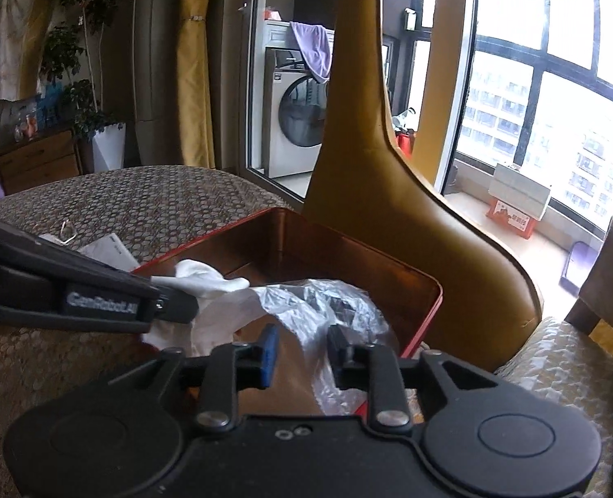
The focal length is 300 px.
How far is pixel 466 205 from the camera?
1.903 m

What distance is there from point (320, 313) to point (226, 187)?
0.392m

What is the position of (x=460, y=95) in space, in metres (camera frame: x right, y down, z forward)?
(0.401, -0.404, 0.651)

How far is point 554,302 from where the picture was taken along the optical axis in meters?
1.110

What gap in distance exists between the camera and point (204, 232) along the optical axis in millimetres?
378

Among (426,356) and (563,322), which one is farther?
(563,322)

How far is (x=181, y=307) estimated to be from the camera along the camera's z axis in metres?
0.152

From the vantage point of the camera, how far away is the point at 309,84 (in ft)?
5.433

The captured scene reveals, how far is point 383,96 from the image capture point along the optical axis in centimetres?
60.5

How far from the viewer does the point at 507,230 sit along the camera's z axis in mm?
1659

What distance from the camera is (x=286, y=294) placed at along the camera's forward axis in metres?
0.161

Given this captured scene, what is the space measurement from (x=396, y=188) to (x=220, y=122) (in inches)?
49.35

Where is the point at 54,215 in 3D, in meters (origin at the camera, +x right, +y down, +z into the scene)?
(-0.445, -0.065, 0.401)

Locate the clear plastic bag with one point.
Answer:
(323, 305)

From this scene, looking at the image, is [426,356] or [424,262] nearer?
[426,356]

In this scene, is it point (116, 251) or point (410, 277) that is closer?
point (410, 277)

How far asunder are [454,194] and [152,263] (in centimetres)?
221.8

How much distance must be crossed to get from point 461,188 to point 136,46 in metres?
2.380
